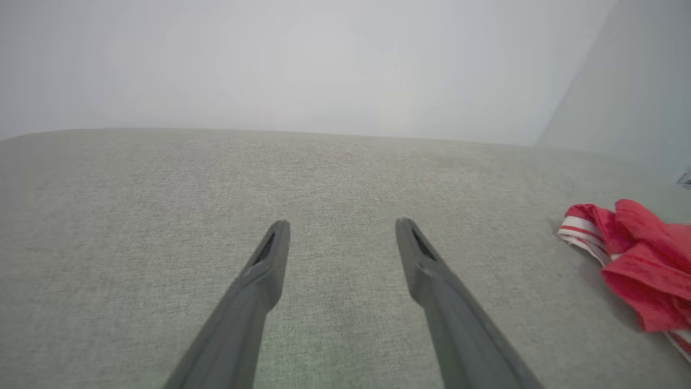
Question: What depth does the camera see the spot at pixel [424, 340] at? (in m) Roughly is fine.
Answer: That's 0.15 m.

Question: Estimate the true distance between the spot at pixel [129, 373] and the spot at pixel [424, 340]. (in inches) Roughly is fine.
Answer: Best guess: 6 in.

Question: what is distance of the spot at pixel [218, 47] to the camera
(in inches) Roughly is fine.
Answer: It's about 17 in away.

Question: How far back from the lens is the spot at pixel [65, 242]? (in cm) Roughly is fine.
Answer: The depth is 17 cm.

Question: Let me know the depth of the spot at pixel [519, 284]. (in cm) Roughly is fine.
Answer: Around 19 cm.

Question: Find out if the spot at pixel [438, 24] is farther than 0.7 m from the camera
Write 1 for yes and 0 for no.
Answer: 0

